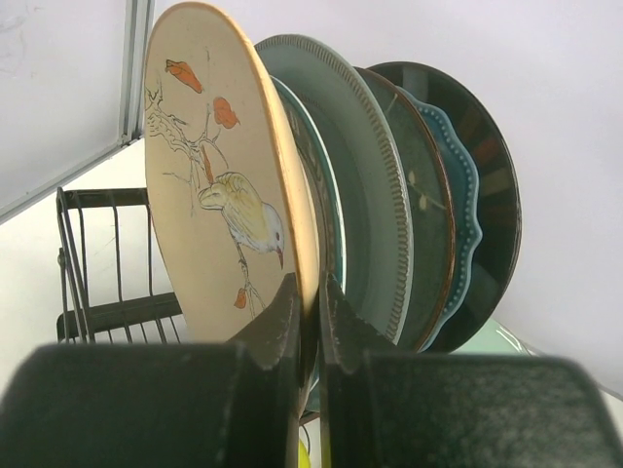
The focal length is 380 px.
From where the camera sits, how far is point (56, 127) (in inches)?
23.13

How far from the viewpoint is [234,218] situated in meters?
0.188

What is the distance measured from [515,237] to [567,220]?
50.4cm

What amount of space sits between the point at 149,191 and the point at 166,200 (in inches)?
0.81

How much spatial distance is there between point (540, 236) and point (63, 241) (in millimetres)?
687

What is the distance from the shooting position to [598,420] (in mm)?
30

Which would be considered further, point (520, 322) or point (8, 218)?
point (520, 322)

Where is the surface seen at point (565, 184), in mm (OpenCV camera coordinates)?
(396, -85, 590)

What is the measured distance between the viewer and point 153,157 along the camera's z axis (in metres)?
0.247

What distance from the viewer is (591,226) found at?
61.6cm

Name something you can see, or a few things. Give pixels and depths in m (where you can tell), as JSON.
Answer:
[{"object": "cream bird plate", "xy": [213, 185], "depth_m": 0.198}, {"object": "dish rack", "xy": [97, 312]}]

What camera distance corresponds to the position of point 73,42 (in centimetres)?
53.8

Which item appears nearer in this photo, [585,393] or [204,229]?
[585,393]

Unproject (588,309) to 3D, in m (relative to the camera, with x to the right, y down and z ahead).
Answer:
(0.518, 0.133, 0.705)

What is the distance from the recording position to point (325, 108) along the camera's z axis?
0.189 meters

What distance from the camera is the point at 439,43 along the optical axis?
0.530 m

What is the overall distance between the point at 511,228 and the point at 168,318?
42.3 cm

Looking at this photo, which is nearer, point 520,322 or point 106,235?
point 106,235
